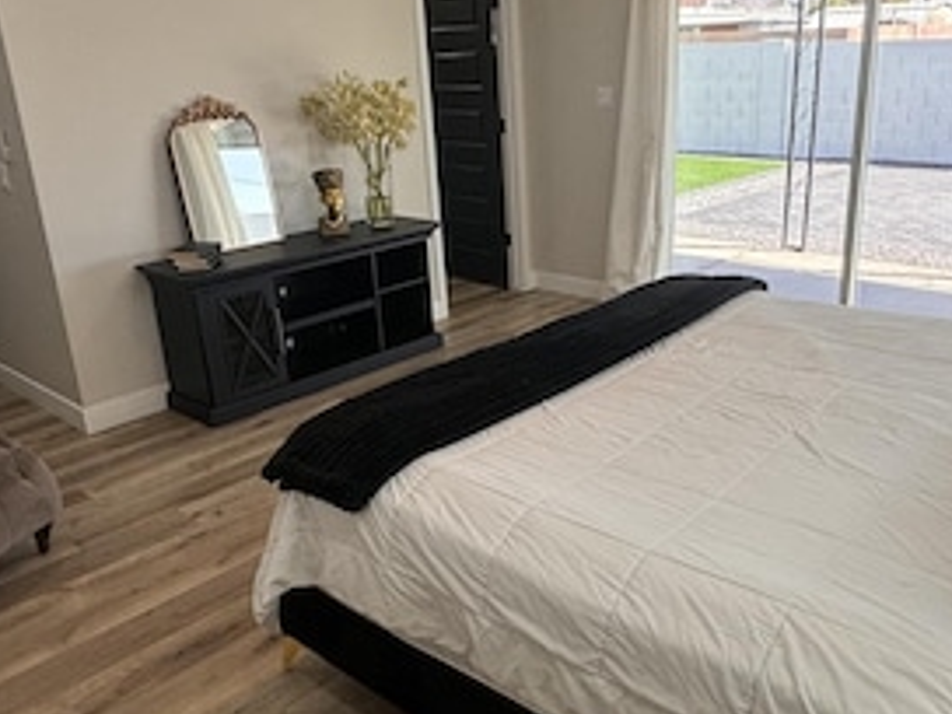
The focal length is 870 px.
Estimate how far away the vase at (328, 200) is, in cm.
435.5
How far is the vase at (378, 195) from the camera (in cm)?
455.1
